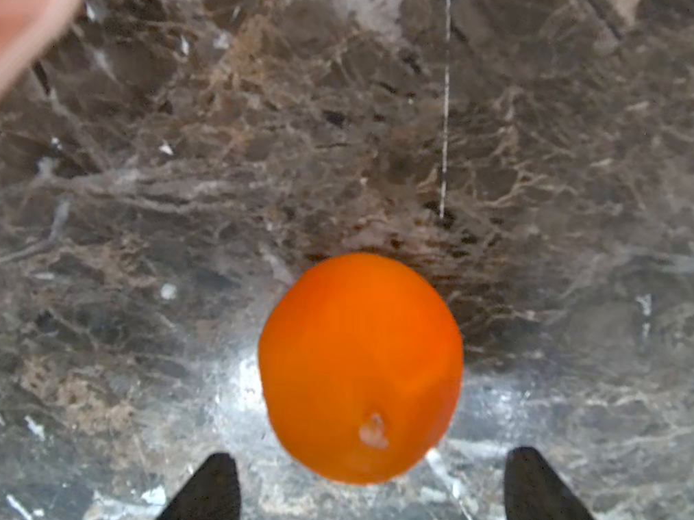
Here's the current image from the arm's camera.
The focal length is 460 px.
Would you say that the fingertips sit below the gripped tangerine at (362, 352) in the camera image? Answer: yes
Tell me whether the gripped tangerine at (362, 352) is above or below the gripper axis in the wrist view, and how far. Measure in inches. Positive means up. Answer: +1.1
